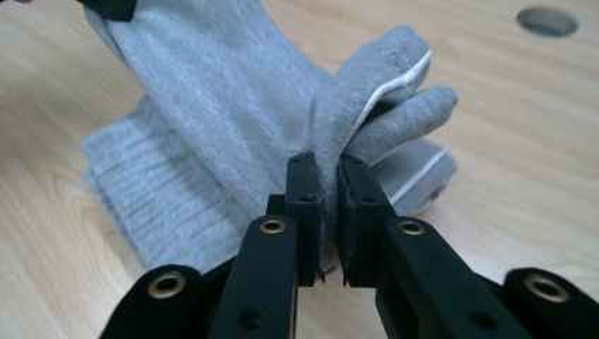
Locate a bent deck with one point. Bent deck not found.
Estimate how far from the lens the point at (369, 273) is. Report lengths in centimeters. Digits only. 7.9
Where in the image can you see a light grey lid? Not in view.
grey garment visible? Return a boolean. True
